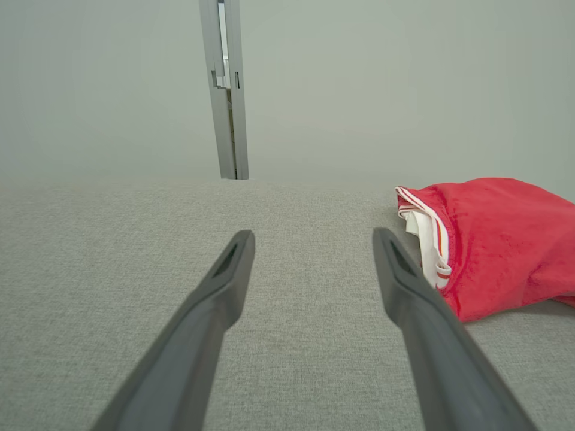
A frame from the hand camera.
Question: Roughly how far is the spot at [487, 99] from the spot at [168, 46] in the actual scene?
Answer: 74.1 cm

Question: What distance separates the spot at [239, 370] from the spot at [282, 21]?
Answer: 66.3 cm

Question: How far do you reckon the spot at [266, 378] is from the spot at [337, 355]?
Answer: 5.4 cm

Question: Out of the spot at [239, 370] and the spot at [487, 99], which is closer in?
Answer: the spot at [239, 370]

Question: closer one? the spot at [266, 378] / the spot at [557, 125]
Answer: the spot at [266, 378]

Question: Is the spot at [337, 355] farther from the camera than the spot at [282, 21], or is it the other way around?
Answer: the spot at [282, 21]

